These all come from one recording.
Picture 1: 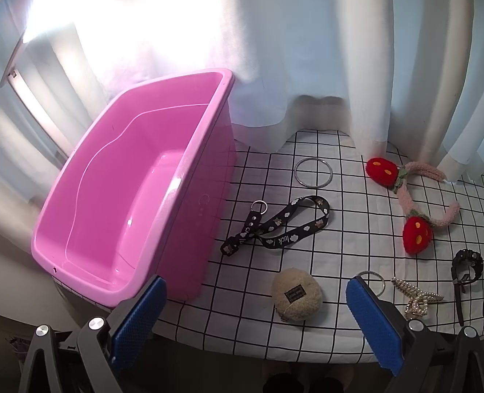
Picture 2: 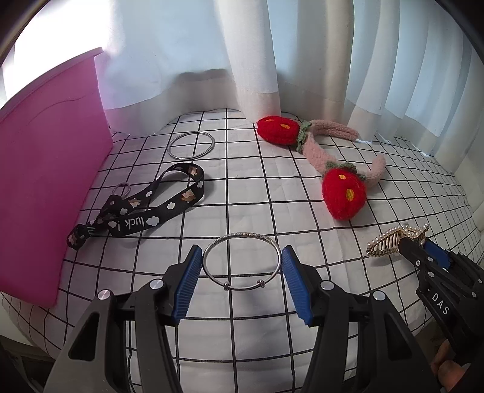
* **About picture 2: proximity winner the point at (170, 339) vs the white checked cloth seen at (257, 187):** the point at (170, 339)
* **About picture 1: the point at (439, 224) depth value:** 27.5 centimeters
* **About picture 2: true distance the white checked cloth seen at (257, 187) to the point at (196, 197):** 7.2 centimeters
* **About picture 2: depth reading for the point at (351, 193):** 17.2 centimeters
